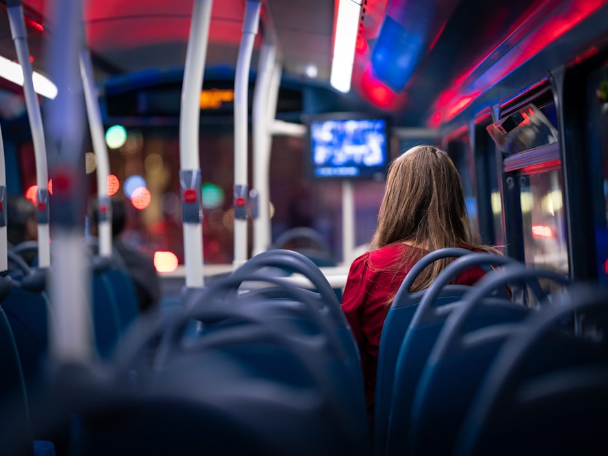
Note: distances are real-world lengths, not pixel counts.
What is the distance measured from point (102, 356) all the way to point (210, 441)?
12.1 feet

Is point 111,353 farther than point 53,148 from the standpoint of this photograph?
Yes

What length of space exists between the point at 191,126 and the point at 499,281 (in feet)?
7.20

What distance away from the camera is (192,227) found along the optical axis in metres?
3.07

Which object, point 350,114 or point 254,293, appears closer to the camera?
point 254,293

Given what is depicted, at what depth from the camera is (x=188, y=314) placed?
1.05 meters

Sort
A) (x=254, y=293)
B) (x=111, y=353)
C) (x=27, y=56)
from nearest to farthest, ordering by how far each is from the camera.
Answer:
(x=254, y=293), (x=27, y=56), (x=111, y=353)

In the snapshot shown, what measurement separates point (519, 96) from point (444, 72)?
54.9 inches

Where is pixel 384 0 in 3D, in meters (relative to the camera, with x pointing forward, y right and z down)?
(3.26, 0.44, -1.24)

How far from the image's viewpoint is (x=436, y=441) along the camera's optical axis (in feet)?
3.61

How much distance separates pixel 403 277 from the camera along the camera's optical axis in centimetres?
210

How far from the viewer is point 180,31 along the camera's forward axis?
5.80 metres

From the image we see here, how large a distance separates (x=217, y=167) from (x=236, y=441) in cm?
723

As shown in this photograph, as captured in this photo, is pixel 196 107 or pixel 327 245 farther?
pixel 327 245

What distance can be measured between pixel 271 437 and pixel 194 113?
95.9 inches

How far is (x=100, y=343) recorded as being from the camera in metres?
4.25

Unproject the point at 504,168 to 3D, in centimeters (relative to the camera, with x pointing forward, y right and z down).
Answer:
(300, 100, -30)

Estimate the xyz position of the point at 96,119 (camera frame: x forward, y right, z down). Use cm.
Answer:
(537, -187, -97)

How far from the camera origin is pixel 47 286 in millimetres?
2915

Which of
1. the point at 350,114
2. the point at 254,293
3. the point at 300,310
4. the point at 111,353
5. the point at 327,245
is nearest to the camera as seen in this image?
the point at 300,310

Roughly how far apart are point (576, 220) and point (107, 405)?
76.4 inches

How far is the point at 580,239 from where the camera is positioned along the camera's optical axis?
2.22 m

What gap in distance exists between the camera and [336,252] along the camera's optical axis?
7.89 metres
